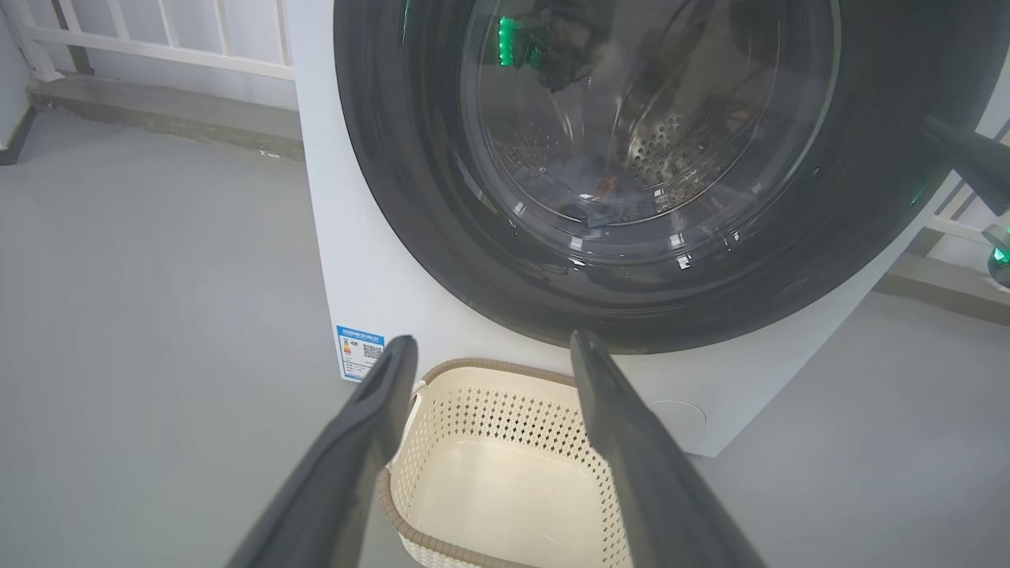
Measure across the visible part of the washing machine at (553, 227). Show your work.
Real size ≈ 56.1 cm
Edge pixels: (316, 227), (920, 227)
Size in the image = 920 - 316 = 604 px
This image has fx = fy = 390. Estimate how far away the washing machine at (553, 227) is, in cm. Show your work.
Depth = focal length · real size / size in the image = 390 · 56.1 / 604 = 36.2 cm
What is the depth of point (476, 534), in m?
0.44
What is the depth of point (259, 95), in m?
1.01
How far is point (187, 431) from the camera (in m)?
0.46
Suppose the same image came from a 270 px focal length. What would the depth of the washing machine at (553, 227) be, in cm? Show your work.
Depth = focal length · real size / size in the image = 270 · 56.1 / 604 = 25.1 cm
